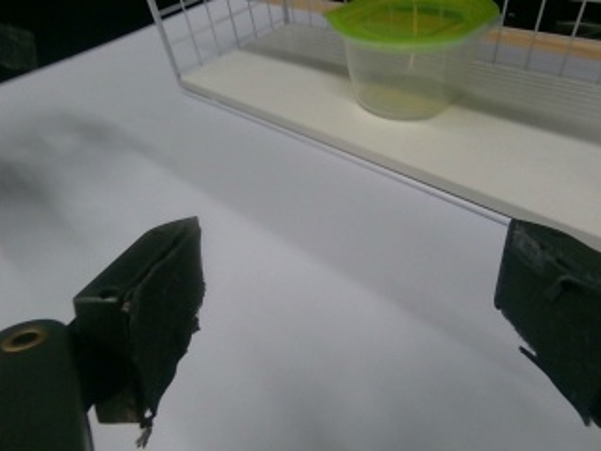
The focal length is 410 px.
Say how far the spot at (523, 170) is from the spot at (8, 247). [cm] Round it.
33 centimetres.
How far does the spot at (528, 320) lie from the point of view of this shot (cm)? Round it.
8 centimetres.
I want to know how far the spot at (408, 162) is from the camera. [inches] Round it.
10 inches.
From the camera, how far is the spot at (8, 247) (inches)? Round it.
11 inches.
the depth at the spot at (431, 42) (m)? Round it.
0.23 metres.
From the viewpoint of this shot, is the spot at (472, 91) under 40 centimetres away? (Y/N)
Y.
